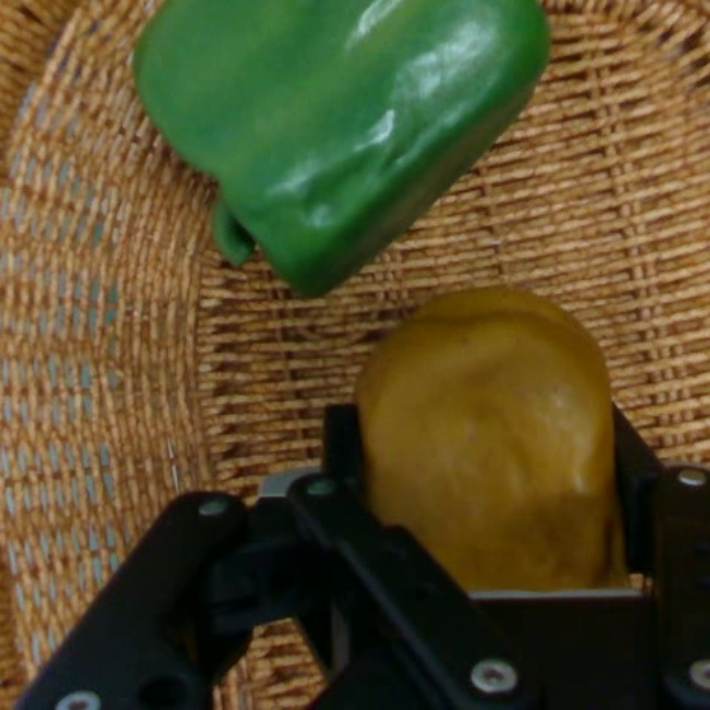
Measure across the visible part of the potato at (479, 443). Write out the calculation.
True size ≈ 4.5 cm
Endpoints: (363, 455), (613, 431)
Apparent size = √((613 - 363)² + (455 - 431)²) = 251 px
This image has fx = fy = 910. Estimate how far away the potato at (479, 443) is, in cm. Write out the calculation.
Distance from the camera = focal length × true size / apparent size = 910 × 4.5 / 251 = 16.3 cm
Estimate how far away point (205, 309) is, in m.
0.251
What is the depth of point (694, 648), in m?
0.099
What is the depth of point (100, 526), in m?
0.236
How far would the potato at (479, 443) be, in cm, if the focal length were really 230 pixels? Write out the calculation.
Distance from the camera = focal length × true size / apparent size = 230 × 4.5 / 251 = 4.1 cm
